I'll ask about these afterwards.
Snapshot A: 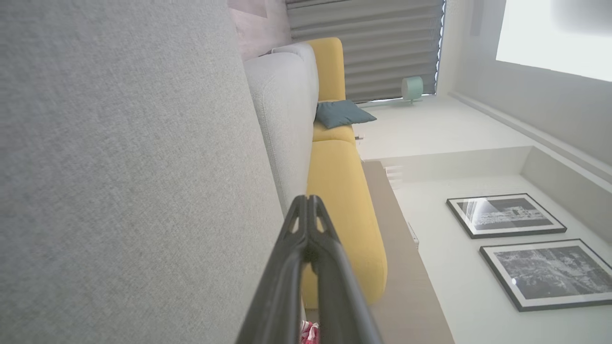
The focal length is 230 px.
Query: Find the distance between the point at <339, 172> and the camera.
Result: 1.34 m
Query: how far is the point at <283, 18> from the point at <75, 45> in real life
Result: 3.33 m
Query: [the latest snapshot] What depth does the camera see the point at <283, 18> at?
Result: 2.83 m
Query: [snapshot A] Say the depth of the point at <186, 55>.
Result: 0.22 m
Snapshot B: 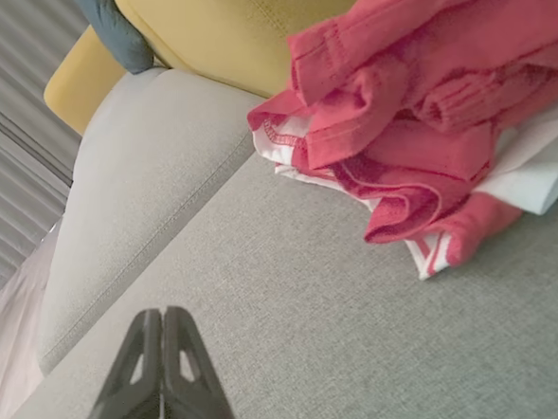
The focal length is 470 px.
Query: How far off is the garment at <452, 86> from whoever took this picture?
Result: 0.19 m
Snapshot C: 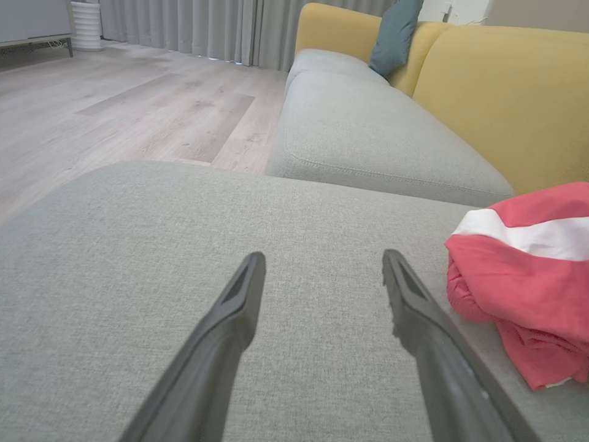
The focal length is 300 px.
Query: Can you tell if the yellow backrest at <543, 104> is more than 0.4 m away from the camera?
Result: Yes
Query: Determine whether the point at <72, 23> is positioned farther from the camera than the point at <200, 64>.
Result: No
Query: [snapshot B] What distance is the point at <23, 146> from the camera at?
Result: 3.45 m
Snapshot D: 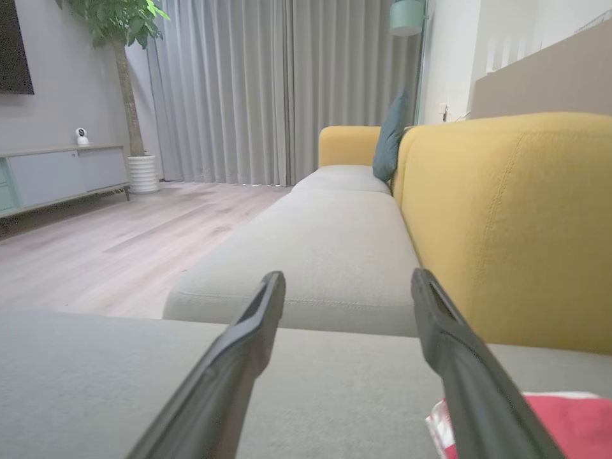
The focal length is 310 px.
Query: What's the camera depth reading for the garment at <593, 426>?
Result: 0.19 m
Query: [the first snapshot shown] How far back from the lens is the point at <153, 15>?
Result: 0.18 m
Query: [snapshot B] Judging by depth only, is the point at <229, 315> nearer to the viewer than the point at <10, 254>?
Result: Yes
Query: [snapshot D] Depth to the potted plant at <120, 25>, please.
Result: 2.99 m
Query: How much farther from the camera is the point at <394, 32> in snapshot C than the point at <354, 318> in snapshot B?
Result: 1.43 m
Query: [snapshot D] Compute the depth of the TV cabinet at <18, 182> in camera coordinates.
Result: 2.14 m
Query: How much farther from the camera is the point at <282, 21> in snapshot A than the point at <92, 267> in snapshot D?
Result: 1.05 m
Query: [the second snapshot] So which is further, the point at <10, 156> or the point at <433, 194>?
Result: The point at <10, 156>
